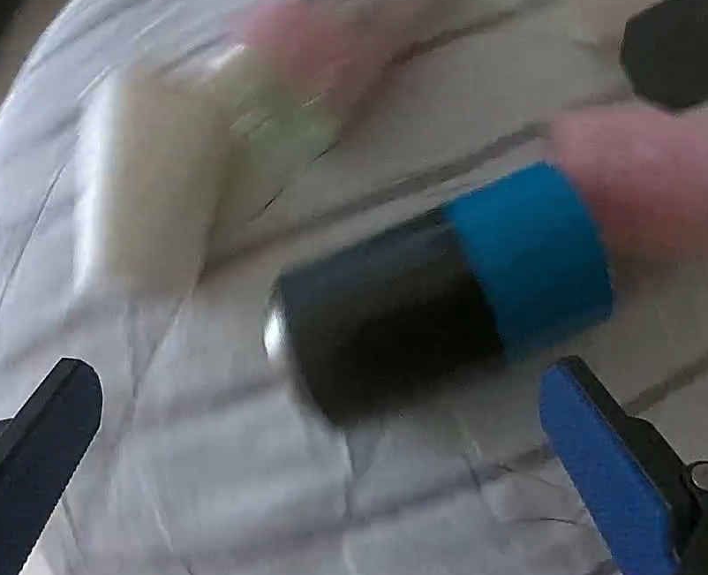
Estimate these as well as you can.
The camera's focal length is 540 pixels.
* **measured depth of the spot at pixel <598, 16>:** 21 cm
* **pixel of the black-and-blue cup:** <440, 294>
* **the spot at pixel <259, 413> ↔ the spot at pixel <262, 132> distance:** 13 cm
